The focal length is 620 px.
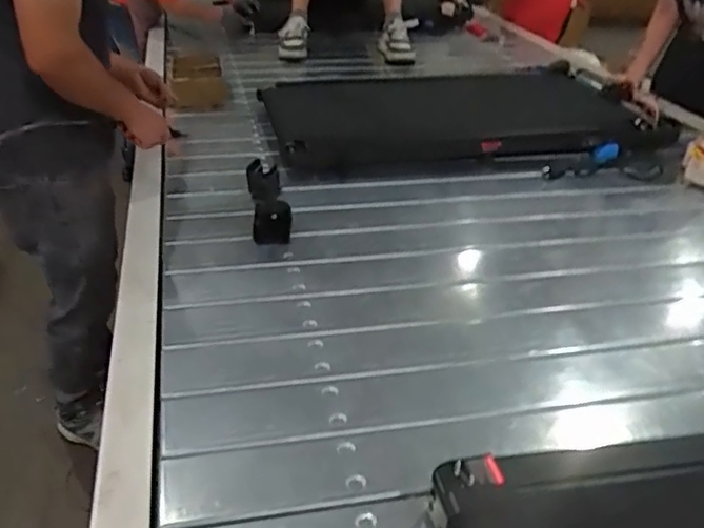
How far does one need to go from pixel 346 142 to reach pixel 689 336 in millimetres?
839

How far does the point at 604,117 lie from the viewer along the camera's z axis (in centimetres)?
179.9

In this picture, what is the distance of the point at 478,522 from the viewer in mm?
680

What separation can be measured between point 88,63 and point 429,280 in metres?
0.728

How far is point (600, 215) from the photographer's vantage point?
147.2 centimetres

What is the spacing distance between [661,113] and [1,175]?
1741mm

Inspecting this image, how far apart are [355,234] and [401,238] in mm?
98

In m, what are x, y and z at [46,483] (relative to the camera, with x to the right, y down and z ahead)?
(-0.873, 0.628, 1.719)

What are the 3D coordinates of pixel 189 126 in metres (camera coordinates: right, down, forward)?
(-0.466, -0.395, 1.755)

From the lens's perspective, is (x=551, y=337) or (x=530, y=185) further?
(x=530, y=185)

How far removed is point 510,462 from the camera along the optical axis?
27.90 inches

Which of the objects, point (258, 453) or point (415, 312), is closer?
point (258, 453)

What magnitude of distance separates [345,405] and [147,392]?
0.280 metres

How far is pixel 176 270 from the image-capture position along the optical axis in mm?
1108

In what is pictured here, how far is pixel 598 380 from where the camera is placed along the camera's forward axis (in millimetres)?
946

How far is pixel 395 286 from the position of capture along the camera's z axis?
1125 millimetres

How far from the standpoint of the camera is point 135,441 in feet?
2.543

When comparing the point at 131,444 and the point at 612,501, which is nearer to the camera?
the point at 612,501

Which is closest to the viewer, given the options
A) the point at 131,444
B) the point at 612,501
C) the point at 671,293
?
the point at 612,501

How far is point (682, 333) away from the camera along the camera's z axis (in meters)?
1.069

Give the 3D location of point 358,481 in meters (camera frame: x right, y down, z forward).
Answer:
(0.007, 0.261, 0.747)

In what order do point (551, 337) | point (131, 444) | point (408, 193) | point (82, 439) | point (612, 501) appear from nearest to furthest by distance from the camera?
point (612, 501) < point (131, 444) < point (551, 337) < point (408, 193) < point (82, 439)

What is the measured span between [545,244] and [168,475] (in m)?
0.903
